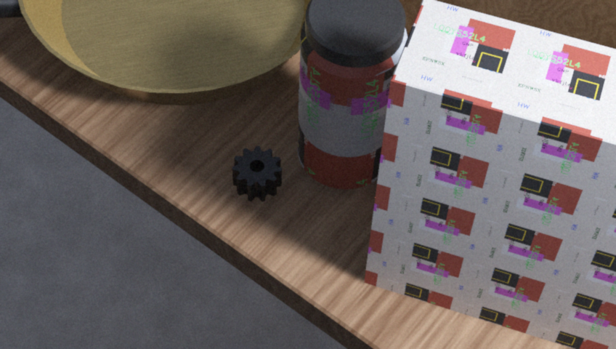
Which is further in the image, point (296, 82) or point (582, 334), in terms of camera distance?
point (296, 82)

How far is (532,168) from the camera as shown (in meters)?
0.601

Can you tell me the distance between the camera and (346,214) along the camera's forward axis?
31.02 inches

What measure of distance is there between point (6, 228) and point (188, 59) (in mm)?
1078

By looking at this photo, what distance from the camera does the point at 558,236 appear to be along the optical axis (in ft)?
2.106

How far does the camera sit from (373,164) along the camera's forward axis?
776mm

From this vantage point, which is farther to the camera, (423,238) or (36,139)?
(36,139)

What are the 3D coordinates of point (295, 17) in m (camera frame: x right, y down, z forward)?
(-0.010, -0.119, 0.881)

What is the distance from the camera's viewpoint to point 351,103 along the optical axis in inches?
28.05

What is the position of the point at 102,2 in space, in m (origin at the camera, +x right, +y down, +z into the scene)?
(-0.158, -0.132, 0.885)

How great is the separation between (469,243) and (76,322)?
1.181 metres

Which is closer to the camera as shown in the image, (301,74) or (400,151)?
(400,151)

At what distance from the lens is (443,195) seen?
0.647m

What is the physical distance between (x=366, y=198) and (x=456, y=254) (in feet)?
0.387

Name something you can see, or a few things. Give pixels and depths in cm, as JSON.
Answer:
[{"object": "jar", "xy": [346, 87], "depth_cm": 70.0}]

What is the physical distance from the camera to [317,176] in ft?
2.593

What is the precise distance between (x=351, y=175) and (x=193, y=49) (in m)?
0.170

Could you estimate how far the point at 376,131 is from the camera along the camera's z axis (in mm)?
745
